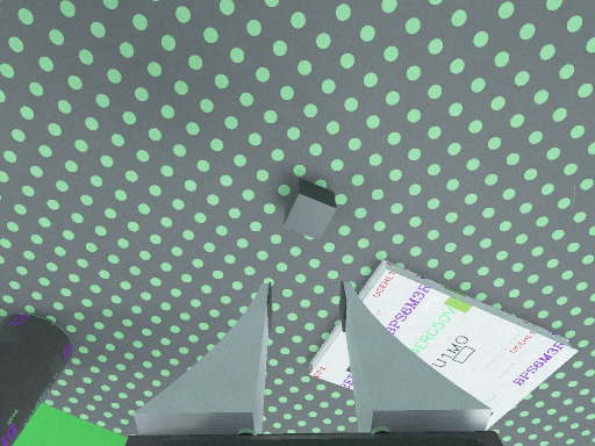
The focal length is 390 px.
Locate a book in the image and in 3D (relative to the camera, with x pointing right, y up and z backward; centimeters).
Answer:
(452,339), at (12.6, -9.5, -31.8)

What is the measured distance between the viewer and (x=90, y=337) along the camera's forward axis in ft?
1.120

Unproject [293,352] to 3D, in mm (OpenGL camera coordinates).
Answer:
(-4, -115, -346)

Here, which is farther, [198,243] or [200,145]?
[198,243]

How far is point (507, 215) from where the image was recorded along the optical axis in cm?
27.7

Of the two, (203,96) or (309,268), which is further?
(309,268)

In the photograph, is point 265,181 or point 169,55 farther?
point 265,181

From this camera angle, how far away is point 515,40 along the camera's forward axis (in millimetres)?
223

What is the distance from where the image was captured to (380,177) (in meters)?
0.265

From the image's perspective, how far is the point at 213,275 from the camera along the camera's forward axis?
30.7cm

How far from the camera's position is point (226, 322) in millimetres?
330

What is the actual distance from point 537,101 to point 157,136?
23.9 cm

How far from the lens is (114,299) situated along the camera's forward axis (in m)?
0.320

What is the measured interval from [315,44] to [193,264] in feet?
0.589

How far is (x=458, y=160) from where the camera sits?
0.259 metres

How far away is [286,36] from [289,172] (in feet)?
0.273

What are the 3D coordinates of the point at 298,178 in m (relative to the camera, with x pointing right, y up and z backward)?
(0.000, 0.031, -0.267)

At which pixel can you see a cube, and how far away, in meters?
[309,209], 0.249 meters

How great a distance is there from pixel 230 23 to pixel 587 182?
25.3cm
